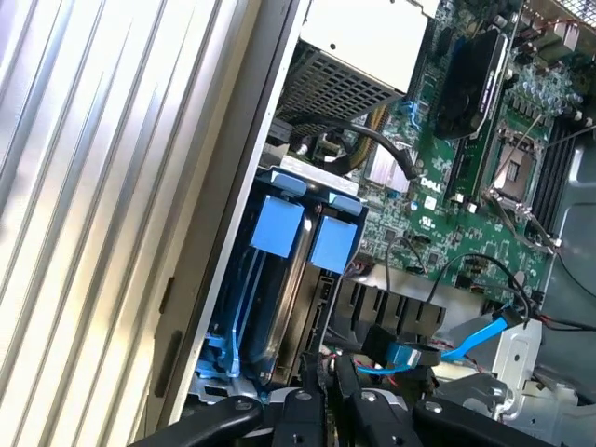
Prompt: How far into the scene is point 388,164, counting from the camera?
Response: Its depth is about 346mm.

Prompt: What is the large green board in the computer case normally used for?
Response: Connecting the computer's components

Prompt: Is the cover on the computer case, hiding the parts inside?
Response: No, the case is open and the parts inside are exposed.

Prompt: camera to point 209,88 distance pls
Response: Depth: 322mm.

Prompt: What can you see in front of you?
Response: I see an opened Dell computer with a green circuit board, blue drive holders and loose cables, lying beside a ridged metallic surface, with black gripper parts at the bottom edge.

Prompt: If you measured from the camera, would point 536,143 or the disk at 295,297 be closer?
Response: The disk at 295,297, it seems.

